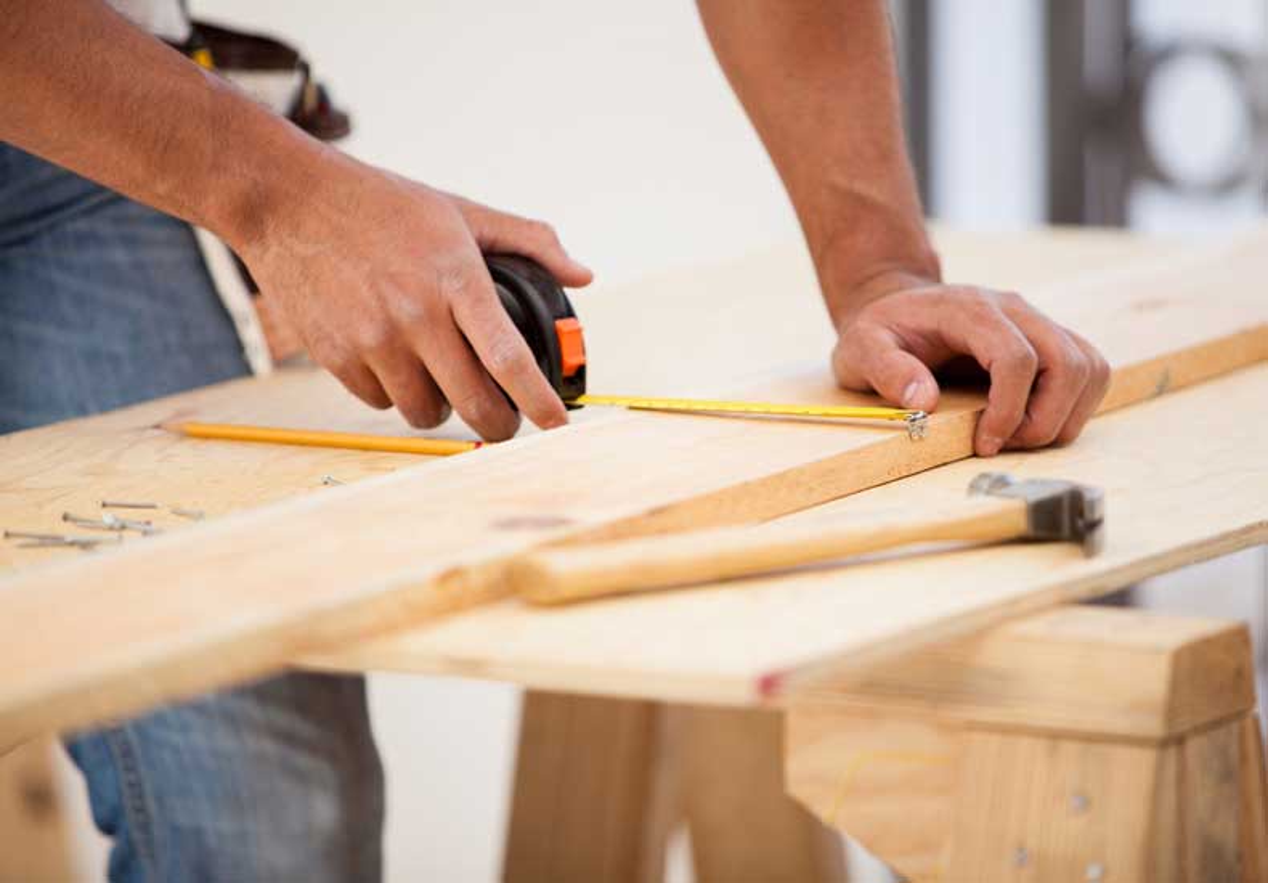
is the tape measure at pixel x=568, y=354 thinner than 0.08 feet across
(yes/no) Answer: No
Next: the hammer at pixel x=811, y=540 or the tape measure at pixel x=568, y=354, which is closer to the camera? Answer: The hammer
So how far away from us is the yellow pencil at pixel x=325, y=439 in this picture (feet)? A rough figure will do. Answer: 5 feet
